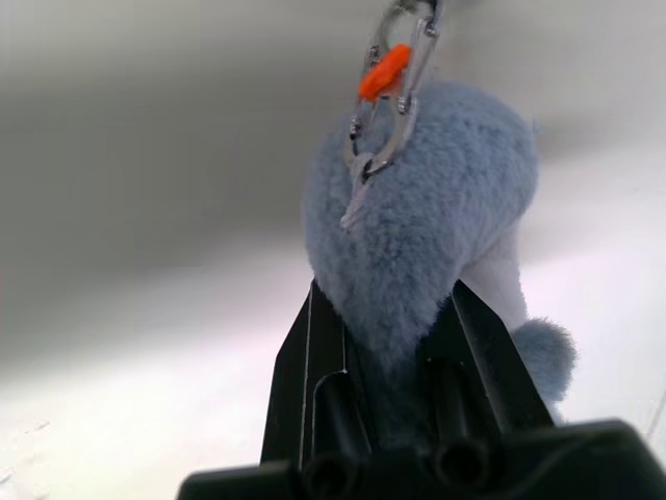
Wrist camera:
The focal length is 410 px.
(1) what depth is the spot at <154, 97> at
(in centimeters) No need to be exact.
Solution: 9 cm
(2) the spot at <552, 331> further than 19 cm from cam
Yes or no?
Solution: no
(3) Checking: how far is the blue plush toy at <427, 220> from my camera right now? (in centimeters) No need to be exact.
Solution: 7 cm
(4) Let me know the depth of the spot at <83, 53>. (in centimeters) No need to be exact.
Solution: 8 cm
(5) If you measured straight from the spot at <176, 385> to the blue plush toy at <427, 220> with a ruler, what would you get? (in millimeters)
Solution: 103 mm
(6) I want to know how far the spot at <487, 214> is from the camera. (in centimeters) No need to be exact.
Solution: 7 cm
